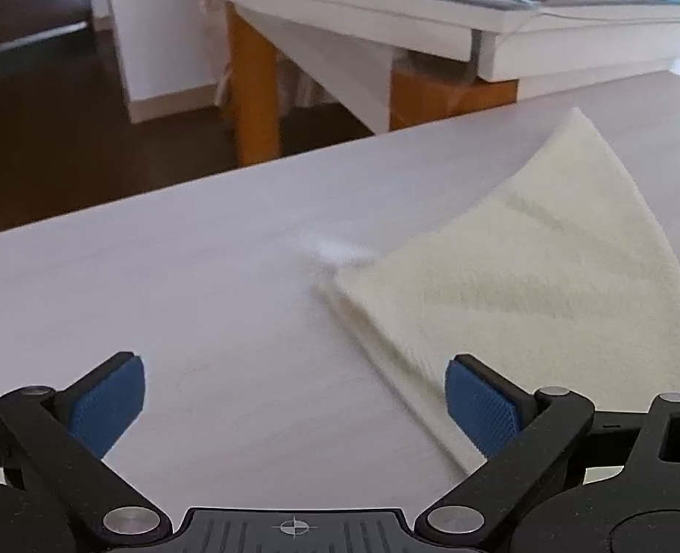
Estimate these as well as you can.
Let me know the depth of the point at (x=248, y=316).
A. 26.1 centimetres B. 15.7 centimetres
A
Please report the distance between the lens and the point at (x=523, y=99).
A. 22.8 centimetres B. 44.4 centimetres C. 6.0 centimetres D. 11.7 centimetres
B
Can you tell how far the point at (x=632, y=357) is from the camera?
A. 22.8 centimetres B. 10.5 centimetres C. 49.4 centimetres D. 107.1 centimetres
A
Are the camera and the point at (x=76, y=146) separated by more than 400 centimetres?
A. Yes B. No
B
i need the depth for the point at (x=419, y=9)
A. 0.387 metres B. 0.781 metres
A
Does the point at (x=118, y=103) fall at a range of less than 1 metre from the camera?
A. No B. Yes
A
